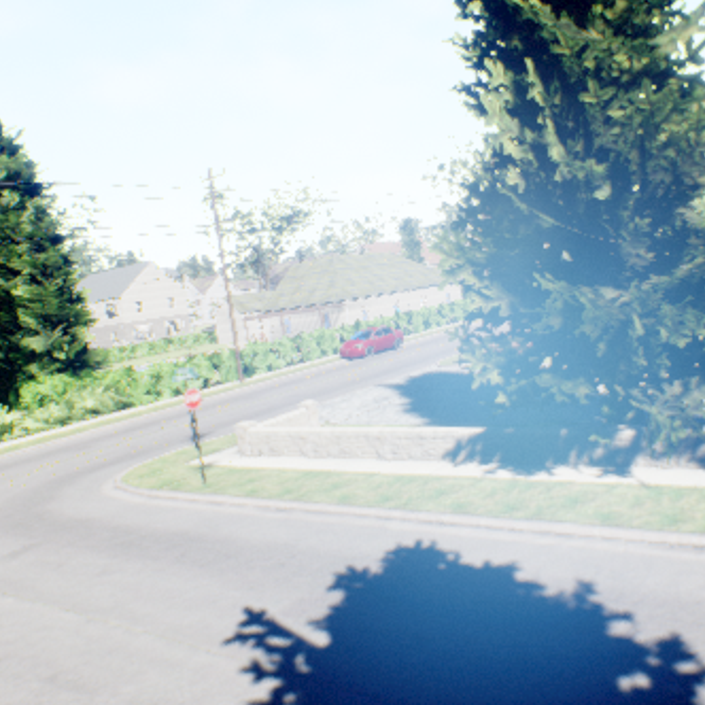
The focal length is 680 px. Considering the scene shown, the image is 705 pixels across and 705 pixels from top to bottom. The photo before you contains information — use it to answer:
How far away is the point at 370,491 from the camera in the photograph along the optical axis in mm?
14085

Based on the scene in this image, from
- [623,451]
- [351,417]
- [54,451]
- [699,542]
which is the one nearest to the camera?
[699,542]

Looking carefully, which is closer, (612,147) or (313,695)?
(313,695)

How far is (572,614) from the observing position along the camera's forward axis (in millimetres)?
8143

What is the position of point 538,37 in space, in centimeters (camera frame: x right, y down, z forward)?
(357, -604, 1219)

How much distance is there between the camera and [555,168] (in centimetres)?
1253

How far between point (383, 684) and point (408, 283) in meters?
63.6

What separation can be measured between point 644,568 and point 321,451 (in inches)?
388

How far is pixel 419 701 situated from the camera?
7.14m

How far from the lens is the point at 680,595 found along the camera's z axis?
808 cm

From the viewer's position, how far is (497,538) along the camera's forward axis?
35.5 feet

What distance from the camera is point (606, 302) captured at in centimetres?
1171

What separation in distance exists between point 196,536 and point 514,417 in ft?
30.4

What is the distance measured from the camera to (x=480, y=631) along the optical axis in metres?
8.19

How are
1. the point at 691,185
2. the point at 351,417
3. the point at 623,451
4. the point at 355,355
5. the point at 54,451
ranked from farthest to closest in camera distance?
1. the point at 355,355
2. the point at 54,451
3. the point at 351,417
4. the point at 623,451
5. the point at 691,185

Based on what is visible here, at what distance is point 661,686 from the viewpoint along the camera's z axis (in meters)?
6.56

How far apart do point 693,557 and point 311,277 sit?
2369 inches

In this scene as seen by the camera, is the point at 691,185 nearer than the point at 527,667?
No

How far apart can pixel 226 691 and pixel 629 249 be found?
31.5 feet

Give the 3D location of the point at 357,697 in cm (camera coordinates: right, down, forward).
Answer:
(10, 352, 743)

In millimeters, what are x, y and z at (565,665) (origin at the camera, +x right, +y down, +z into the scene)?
(2239, 3204, 7201)

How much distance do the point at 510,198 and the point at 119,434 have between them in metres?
20.1
